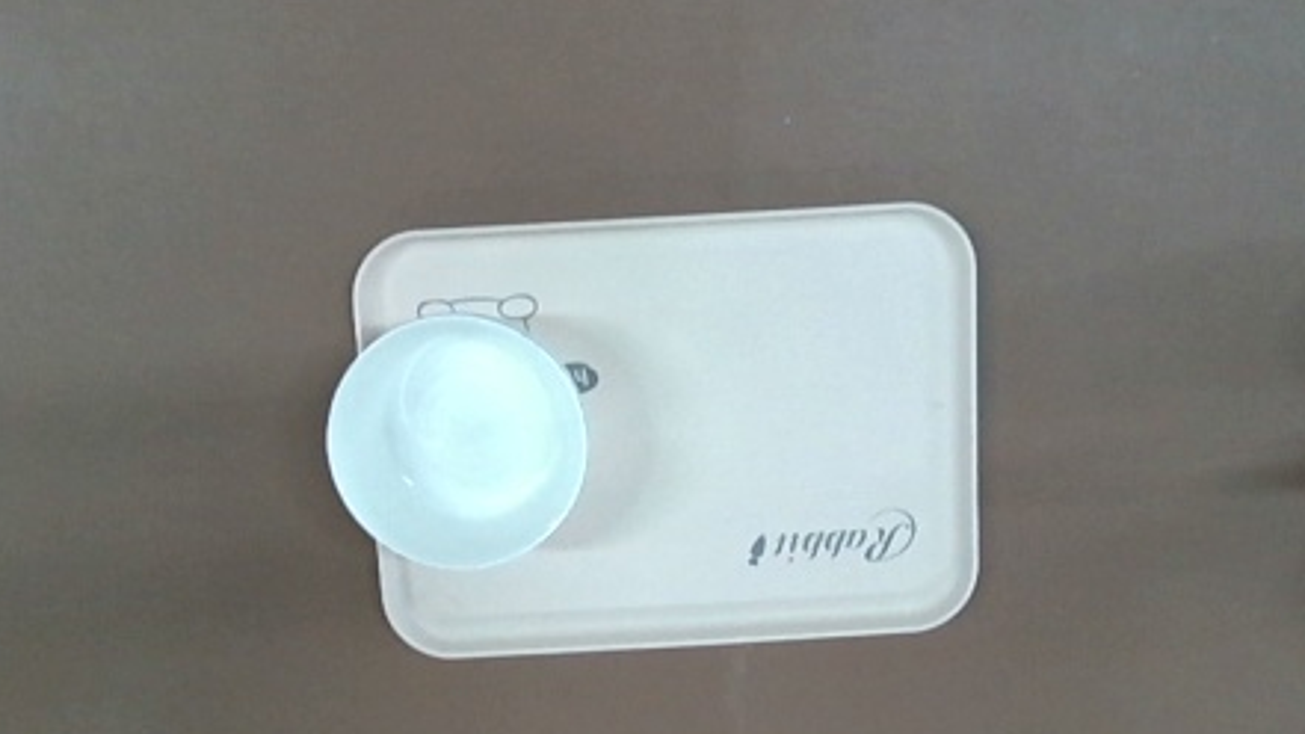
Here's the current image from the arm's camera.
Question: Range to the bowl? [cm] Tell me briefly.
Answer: Roughly 56.7 cm.

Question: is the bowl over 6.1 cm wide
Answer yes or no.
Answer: yes

